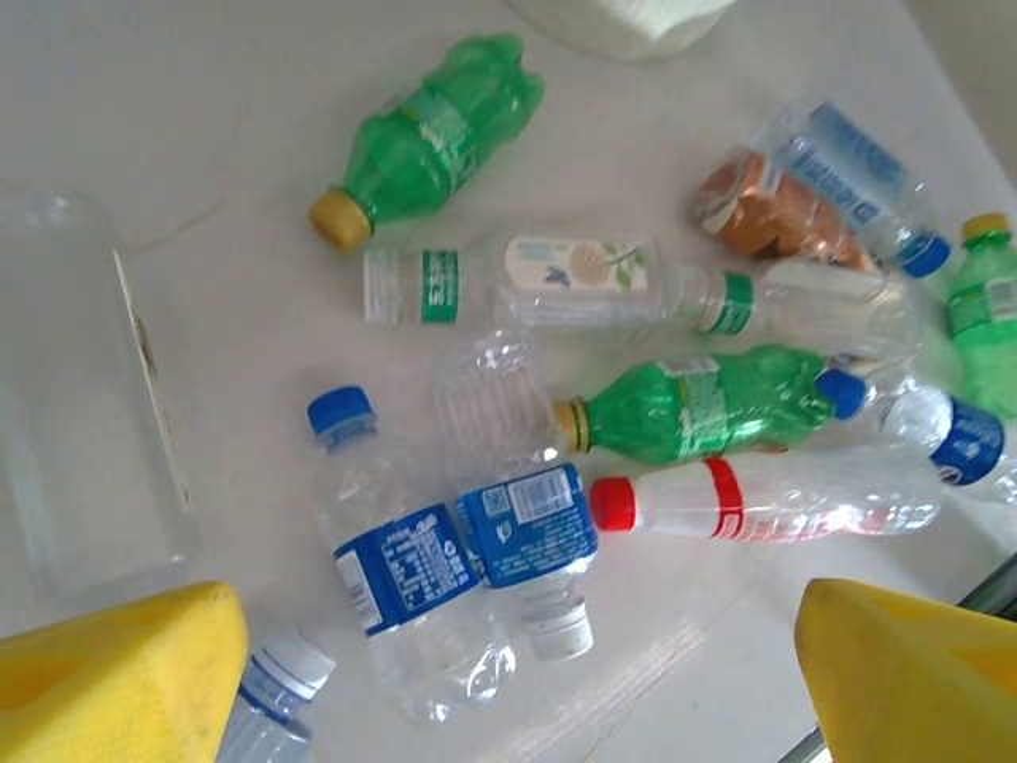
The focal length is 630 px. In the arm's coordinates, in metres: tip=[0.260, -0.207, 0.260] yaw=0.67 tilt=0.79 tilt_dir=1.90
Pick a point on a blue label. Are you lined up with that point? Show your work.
Blue label: at (404, 568)
Spot straight below the gripper: (380, 582)
Gap right in the image ~ 0.010 m
Gap up in the image ~ 0.006 m
Image right, in the arm's axes = (cos(yaw), sin(yaw)) = (cos(0.67), sin(0.67)) = (0.784, 0.621)
Image up, in the arm's axes = (-sin(yaw), cos(yaw)) = (-0.621, 0.784)
Move = gap right * image right + gap up * image up = 0.010 * (0.784, 0.621) + 0.006 * (-0.621, 0.784) = (0.004, 0.011) m
Target = tip + move = (0.260, -0.207) + (0.004, 0.011) = (0.264, -0.196) m
Length of the move = sqrt(0.004**2 + 0.011**2) = 0.012 m
Lined up (within 0.02 m)? 0.012 < 0.02, so yes
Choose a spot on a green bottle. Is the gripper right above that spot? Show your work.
Green bottle: at (415, 151)
Spot straight below the gripper: (380, 582)
Gap right in the image ~ 0.007 m
Gap up in the image ~ 0.211 m
Image right, in the arm's axes = (cos(yaw), sin(yaw)) = (cos(0.67), sin(0.67)) = (0.784, 0.621)
Image up, in the arm's axes = (-sin(yaw), cos(yaw)) = (-0.621, 0.784)
Move = gap right * image right + gap up * image up = 0.007 * (0.784, 0.621) + 0.211 * (-0.621, 0.784) = (-0.126, 0.170) m
Target = tip + move = (0.260, -0.207) + (-0.126, 0.170) = (0.134, -0.037) m
Length of the move = sqrt((-0.126)**2 + 0.170**2) = 0.212 m
Lined up (within 0.02 m)? 0.212 >= 0.02, so no
